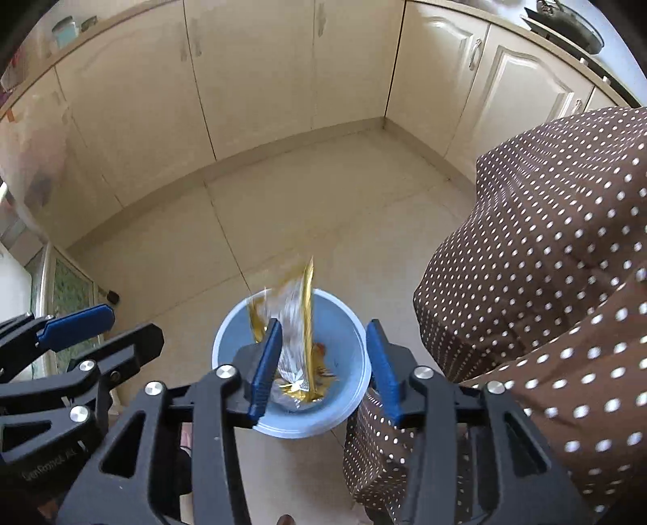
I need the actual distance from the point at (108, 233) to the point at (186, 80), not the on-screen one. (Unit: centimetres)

68.7

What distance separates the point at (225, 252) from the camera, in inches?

29.1

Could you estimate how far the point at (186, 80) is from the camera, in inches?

20.9

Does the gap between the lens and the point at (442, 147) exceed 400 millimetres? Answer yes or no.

Yes

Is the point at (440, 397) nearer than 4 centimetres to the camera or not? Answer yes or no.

No

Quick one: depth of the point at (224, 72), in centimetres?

58.2

